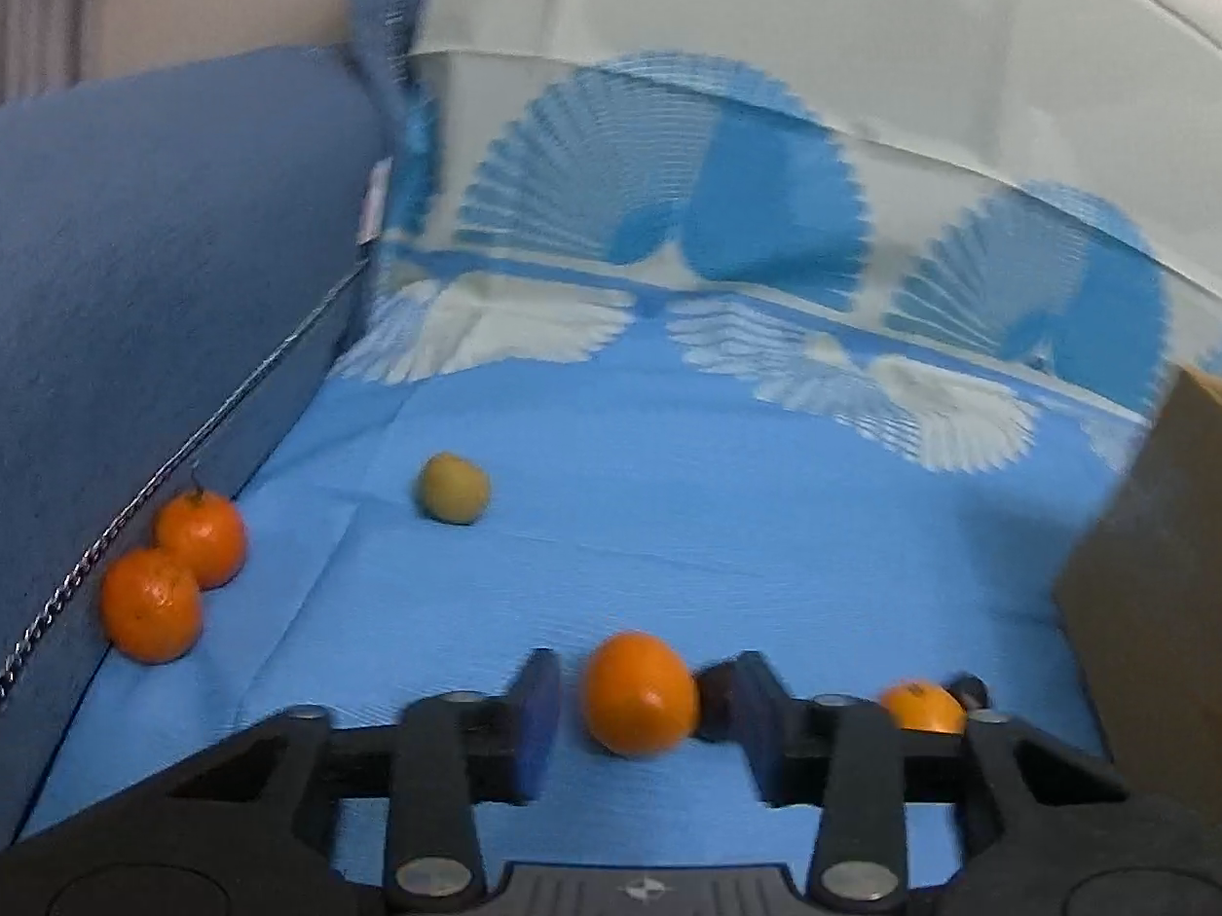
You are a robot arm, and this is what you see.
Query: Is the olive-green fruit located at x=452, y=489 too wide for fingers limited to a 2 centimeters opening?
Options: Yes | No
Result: Yes
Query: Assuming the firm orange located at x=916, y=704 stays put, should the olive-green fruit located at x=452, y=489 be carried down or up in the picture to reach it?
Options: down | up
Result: down
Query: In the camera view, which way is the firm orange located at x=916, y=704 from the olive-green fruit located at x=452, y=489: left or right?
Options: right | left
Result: right
